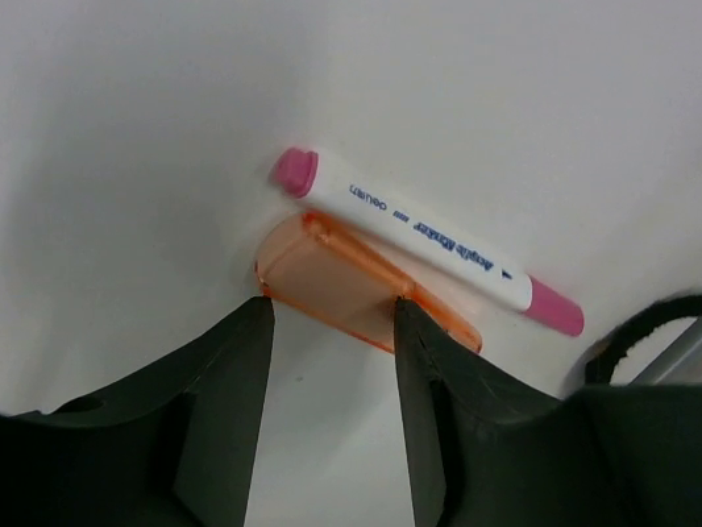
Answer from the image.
Question: Compute the norm of the vector from point (286, 455) to point (337, 328). I need it in centimeters. Roughly is fine.
Answer: 7 cm

Question: Compute the norm of the vector from point (77, 164) to point (289, 485). I need it in centimeters. Roughly is fine.
Answer: 15 cm

Question: Compute the norm of the vector from point (379, 106) to point (287, 257). I need it in centimeters. Roughly is fine.
Answer: 5 cm

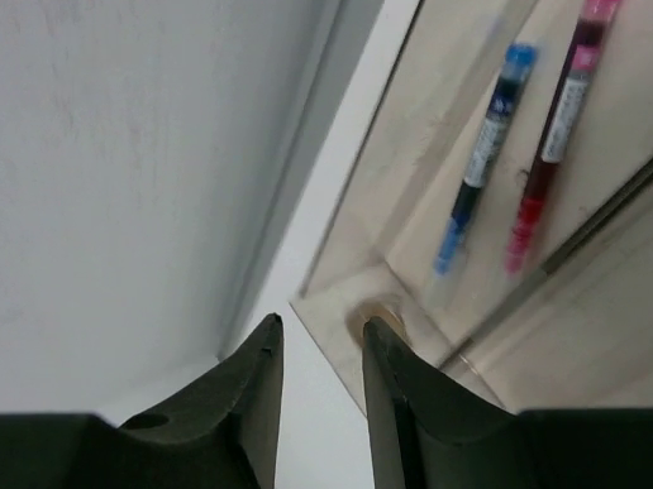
Question: Compute the norm of the vector from point (57, 66) to point (401, 23). I need it in centimeters. Roughly is fine.
Answer: 18 cm

Question: Compute the norm of the vector from point (648, 295) to point (270, 204). I need it in centimeters. Roughly is fine.
Answer: 32 cm

Question: Compute the norm of the vector from point (539, 49) to point (270, 335). I need it in centimeters. Roughly is fine.
Answer: 14 cm

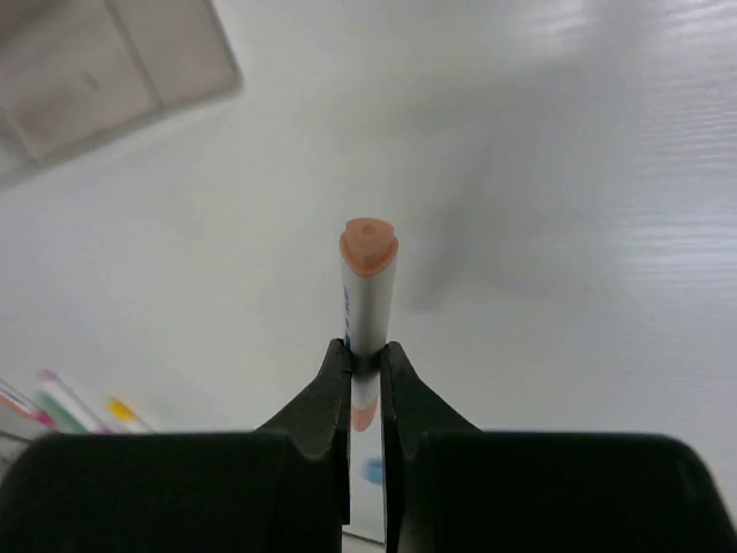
Question: Compute the norm of the vector from point (542, 74) to point (546, 120). I need it in centimeters. Roughly is fine.
Answer: 2 cm

Question: Compute the norm of the vector from point (255, 116) to point (553, 55). I need it in centimeters. Roughly is fine.
Answer: 15 cm

Question: Compute the norm of the vector from point (69, 300) to point (350, 146). I need it in centimeters. Roughly is fine.
Answer: 36 cm

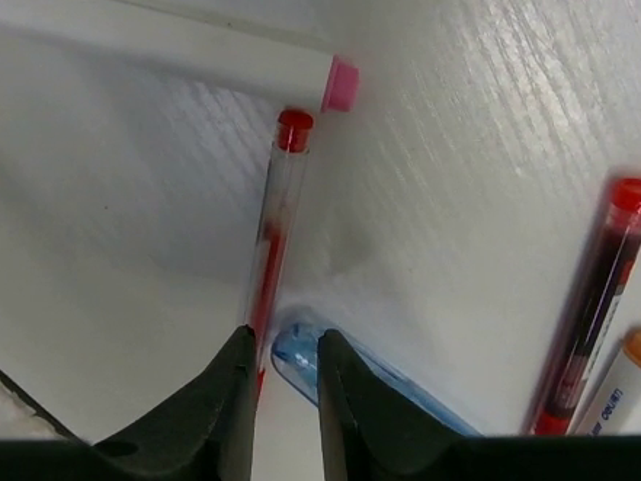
Question: Compute the norm of the vector from point (355, 225) to point (573, 223). I need it in centimeters. Roughly is fine.
Answer: 5 cm

Question: Compute the norm of the vector from point (561, 42) to point (430, 231). I need it in centimeters. Roughly is fine.
Answer: 5 cm

Question: Compute the norm of the vector from point (0, 83) to point (461, 201). I need it in centimeters. Roughly is fine.
Answer: 12 cm

